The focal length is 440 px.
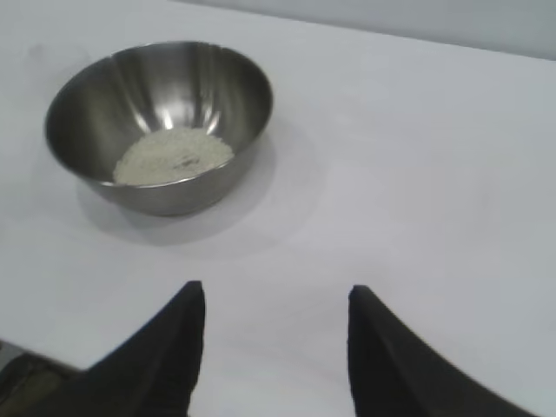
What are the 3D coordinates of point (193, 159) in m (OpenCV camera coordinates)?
(-0.070, -0.031, 0.354)

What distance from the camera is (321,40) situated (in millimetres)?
476

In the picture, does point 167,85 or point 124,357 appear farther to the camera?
point 167,85

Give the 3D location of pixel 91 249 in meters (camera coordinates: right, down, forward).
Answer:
(-0.131, 0.035, 0.311)

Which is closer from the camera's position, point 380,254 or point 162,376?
point 162,376

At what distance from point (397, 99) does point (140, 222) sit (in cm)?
25.1

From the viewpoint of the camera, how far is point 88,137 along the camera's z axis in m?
0.33

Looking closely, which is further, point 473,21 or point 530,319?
point 473,21

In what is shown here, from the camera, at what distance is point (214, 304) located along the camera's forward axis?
11.13 inches

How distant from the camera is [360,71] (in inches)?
17.25

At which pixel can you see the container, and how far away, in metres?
(95, 103), 0.340 metres

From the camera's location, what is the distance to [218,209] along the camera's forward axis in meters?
0.33

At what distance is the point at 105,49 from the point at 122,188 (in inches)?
10.61

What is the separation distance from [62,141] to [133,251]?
8.8 cm

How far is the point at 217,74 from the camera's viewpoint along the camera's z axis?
360 mm

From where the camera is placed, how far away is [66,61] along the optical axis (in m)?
0.46

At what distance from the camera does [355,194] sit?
0.34 meters

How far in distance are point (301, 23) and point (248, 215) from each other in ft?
0.90
